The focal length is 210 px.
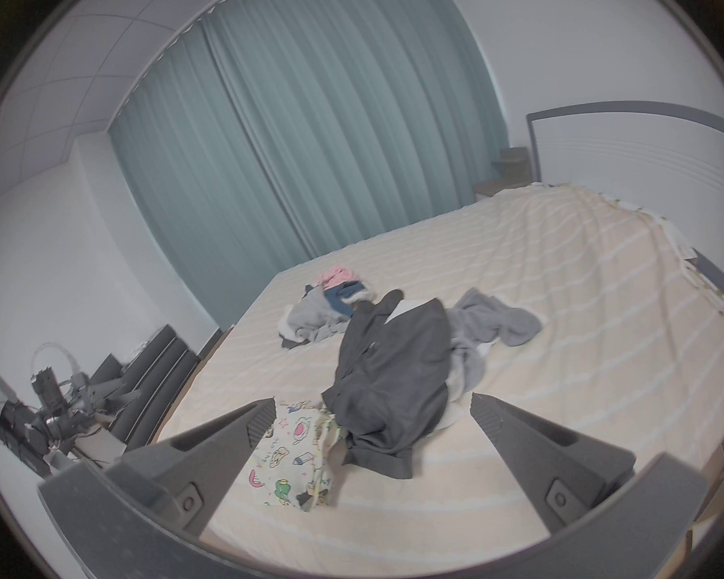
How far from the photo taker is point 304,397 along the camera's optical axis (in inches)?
18.76

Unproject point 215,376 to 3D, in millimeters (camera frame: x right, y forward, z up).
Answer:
(-618, 731, -358)

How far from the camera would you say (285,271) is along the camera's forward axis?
1.56m

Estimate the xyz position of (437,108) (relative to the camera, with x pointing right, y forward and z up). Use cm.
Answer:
(49.6, 109.5, 122.7)

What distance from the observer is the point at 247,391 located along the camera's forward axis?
1.877 feet

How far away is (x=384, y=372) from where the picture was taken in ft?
1.01

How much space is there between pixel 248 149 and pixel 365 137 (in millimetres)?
888

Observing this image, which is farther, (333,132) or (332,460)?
(333,132)

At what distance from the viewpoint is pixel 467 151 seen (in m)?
1.24

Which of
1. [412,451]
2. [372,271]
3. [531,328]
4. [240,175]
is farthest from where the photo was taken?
[240,175]

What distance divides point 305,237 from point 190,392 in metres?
1.31

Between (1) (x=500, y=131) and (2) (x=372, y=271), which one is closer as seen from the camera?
(2) (x=372, y=271)

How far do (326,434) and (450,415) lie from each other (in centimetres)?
20.4

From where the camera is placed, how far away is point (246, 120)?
1162 millimetres

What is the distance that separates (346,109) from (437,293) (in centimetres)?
137.9

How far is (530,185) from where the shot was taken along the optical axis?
0.98m

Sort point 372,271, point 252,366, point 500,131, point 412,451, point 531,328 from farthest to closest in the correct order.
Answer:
1. point 500,131
2. point 372,271
3. point 252,366
4. point 531,328
5. point 412,451

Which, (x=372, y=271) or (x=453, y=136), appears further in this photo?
(x=453, y=136)

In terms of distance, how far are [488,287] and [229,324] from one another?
2698 mm

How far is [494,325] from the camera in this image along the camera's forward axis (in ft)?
1.20

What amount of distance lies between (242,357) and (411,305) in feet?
2.37

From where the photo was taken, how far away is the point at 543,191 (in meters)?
0.70

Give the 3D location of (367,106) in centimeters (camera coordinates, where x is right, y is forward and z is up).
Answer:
(2.8, 112.8, 122.0)
